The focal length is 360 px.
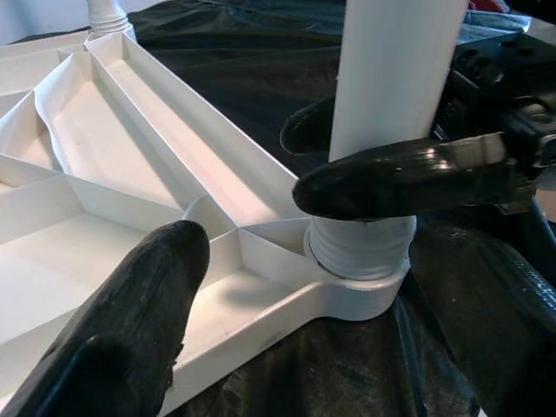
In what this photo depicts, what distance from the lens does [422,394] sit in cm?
14.3

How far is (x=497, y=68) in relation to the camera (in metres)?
0.117

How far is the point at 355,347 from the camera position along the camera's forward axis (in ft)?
0.513

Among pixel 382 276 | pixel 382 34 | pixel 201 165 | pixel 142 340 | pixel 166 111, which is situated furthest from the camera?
pixel 166 111

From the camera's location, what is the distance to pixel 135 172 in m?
0.251

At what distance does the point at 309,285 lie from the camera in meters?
0.151

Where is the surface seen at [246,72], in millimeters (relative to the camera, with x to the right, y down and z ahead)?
(-38, -139, 358)

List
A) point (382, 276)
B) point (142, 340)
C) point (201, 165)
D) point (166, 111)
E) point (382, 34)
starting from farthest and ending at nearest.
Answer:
point (166, 111)
point (201, 165)
point (382, 276)
point (382, 34)
point (142, 340)

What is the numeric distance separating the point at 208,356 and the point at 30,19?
0.602 metres

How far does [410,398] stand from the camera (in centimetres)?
14.2

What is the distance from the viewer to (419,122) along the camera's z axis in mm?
116

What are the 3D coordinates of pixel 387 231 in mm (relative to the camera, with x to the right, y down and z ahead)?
(40, 9, 135)

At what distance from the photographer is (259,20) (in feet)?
1.534

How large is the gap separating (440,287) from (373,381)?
81mm

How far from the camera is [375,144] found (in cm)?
11.9

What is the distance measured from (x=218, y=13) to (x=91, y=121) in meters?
0.291

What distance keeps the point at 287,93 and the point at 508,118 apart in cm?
23.0

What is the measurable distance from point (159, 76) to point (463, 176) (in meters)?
0.311

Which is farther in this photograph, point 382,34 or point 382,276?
point 382,276

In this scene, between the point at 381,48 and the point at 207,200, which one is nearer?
the point at 381,48

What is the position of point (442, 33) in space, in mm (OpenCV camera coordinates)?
(45, -50, 99)

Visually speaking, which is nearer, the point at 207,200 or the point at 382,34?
the point at 382,34
